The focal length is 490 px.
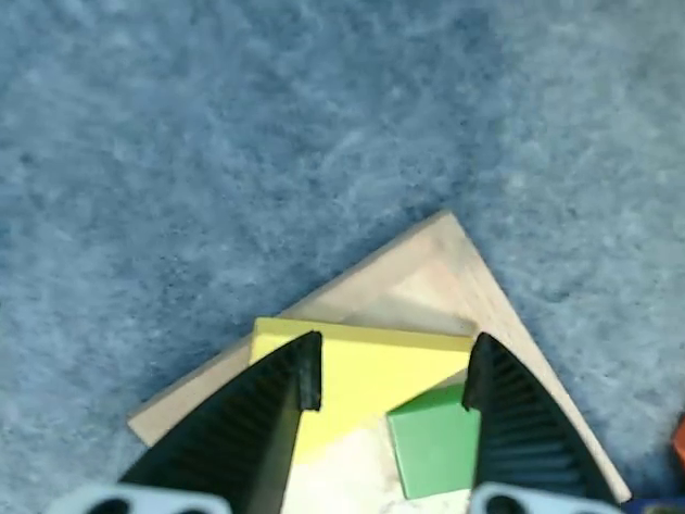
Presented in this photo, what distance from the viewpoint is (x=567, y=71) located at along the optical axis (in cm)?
13.2

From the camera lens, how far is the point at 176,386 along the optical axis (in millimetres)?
155

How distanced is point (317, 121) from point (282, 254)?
0.041 m

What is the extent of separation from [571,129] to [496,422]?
8.8cm

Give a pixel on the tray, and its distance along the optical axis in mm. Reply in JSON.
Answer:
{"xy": [435, 261], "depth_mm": 142}

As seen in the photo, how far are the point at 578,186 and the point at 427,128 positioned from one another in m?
0.048

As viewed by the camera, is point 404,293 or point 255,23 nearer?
point 255,23

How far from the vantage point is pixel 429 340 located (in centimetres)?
14.6

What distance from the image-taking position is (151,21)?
0.424ft

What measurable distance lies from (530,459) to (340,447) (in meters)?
0.093

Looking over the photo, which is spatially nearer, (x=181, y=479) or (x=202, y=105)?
(x=181, y=479)

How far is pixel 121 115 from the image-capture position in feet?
0.448

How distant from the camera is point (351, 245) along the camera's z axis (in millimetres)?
147

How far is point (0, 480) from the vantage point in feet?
0.566

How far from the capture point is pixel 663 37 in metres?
0.129

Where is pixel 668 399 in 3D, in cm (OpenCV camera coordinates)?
(10.9, 4.8, 16.2)

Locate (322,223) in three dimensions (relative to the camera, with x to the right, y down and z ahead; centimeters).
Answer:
(-0.6, -1.0, 14.5)
